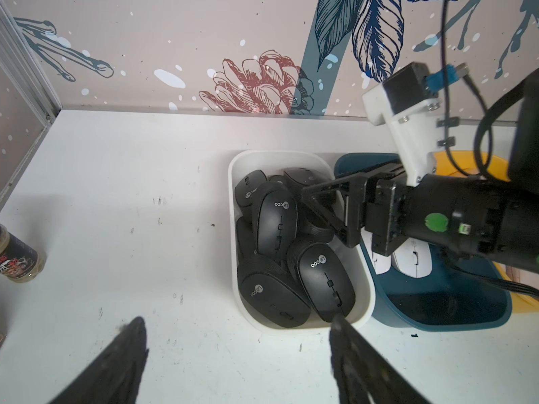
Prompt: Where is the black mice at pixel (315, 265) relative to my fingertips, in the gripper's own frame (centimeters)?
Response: Right: 9.3 centimeters / down: 9.9 centimeters / forward: 14.2 centimeters.

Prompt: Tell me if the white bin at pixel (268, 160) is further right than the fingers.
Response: Yes.

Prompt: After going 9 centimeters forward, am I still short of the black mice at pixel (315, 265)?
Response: Yes.

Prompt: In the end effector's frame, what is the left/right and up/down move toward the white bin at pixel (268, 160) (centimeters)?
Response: Right: 5.4 centimeters / down: 3.2 centimeters.

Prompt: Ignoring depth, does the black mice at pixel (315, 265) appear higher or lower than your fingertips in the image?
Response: Higher.

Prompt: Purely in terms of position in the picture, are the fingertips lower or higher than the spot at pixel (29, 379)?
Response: Higher.

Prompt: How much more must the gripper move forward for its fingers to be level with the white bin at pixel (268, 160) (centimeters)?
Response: Roughly 30.2 centimeters.

